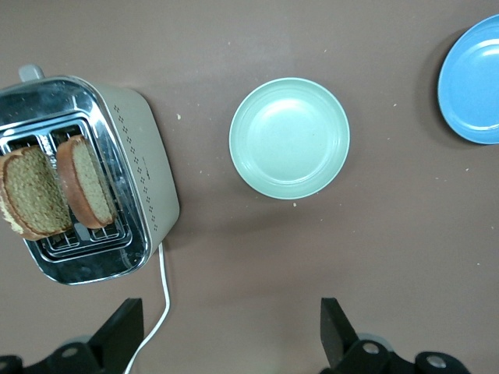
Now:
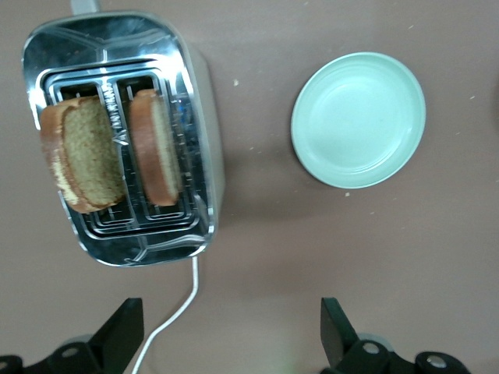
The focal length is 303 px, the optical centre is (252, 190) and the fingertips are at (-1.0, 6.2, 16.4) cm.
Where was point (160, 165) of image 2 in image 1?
[84, 195]
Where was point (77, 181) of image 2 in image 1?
[20, 214]
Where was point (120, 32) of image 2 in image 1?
[48, 94]
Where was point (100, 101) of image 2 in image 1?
[41, 148]
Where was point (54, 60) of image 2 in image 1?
[0, 121]
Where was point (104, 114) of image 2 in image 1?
[46, 158]
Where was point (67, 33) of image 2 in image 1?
[8, 99]
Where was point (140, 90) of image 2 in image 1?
[72, 136]
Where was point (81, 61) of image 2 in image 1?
[21, 119]
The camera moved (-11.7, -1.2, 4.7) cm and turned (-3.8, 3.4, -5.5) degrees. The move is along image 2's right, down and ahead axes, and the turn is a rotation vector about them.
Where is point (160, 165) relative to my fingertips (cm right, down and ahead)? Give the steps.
Same point in image 1: (84, 195)
Lens distortion: small
Corrected for the turn = (84, 195) rotated by (3.8, -3.4, 5.5) degrees = (60, 157)
Disparity in x = 60 - 160 = -100 px
Pixels from centre = 60 - 252 = -192 px
Depth = (focal length × move right - pixels from centre × move ahead) / disparity = (303 × (-11.7) - (-192) × 4.7) / (-100) = (-3545.1 - (-902.4)) / (-100) = -2642.7 / (-100) = 26.4 cm
Right of the camera = (x - centre x) × depth / focal length = (160 - 252) × 26.4 / 303 = -8.0 cm
Down from the camera = (y - centre y) × depth / focal length = (165 - 190) × 26.4 / 303 = -2.2 cm
Offset = (right, down, depth) - fingertips = (-8.0, -2.2, 26.4) - (-1.0, 6.2, 16.4) = (-7.0, -8.4, 10.0) cm
Would the fingertips close on that exact spot? no
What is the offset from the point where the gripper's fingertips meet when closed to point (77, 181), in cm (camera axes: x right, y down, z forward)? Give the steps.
Same point in image 1: (20, 214)
Lens distortion: small
Corrected for the turn = (20, 214) rotated by (3.8, -3.4, 5.5) degrees = (-10, 170)
Disparity in x = -10 - 77 = -87 px
Pixels from centre = -10 - 252 = -262 px
Depth = (focal length × move right - pixels from centre × move ahead) / disparity = (303 × (-11.7) - (-262) × 4.7) / (-87) = (-3545.1 - (-1231.4)) / (-87) = -2313.7 / (-87) = 26.6 cm
Right of the camera = (x - centre x) × depth / focal length = (77 - 252) × 26.6 / 303 = -15.4 cm
Down from the camera = (y - centre y) × depth / focal length = (181 - 190) × 26.6 / 303 = -0.8 cm
Offset = (right, down, depth) - fingertips = (-15.4, -0.8, 26.6) - (-1.0, 6.2, 16.4) = (-14.4, -7.0, 10.2) cm
Would the fingertips close on that exact spot? no
